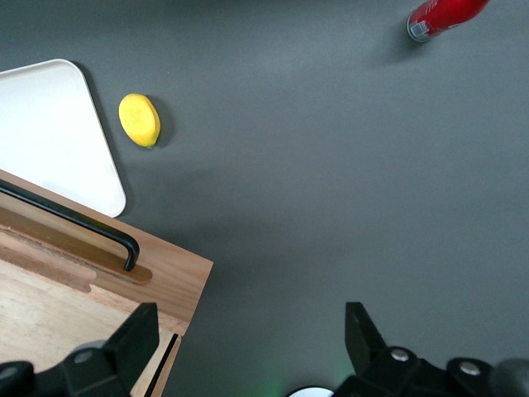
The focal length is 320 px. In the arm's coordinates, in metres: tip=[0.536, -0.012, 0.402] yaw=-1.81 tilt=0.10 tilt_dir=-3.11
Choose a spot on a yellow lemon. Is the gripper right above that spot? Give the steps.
Yellow lemon: pixel (139, 120)
Spot straight below the gripper: (257, 175)
Error right in the image ≈ -0.181 m
Error up in the image ≈ 0.099 m
Image right, in the arm's axes = (cos(yaw), sin(yaw)) = (cos(-1.81), sin(-1.81)) = (-0.237, -0.972)
Image up, in the arm's axes = (-sin(yaw), cos(yaw)) = (0.972, -0.237)
Move = error right × image right + error up × image up = -0.181 × (-0.237, -0.972) + 0.099 × (0.972, -0.237) = (0.139, 0.152) m
New position = tip + move = (0.536, -0.012) + (0.139, 0.152) = (0.675, 0.140) m
Distance to move = √(0.139² + 0.152²) = 0.206 m
Lined up (within 0.02 m)? 0.206 ≥ 0.02, so no
